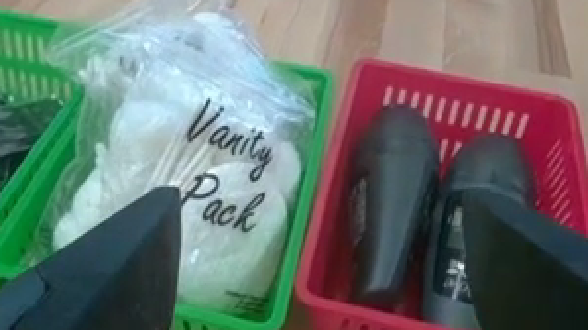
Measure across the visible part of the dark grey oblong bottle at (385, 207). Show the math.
Actual span: about 3.6 cm
Edges: (349, 206), (427, 209)
Apparent span = sqrt((427 - 349)^2 + (209 - 206)^2) = 78 px
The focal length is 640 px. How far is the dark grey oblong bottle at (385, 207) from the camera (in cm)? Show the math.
Depth = focal length * actual span / apparent span = 640 * 3.6 / 78 = 29.5 cm
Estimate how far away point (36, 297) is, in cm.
6.6
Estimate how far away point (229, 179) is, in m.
0.241
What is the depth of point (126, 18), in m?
0.299
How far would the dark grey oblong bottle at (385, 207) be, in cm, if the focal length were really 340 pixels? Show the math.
Depth = focal length * actual span / apparent span = 340 * 3.6 / 78 = 15.7 cm
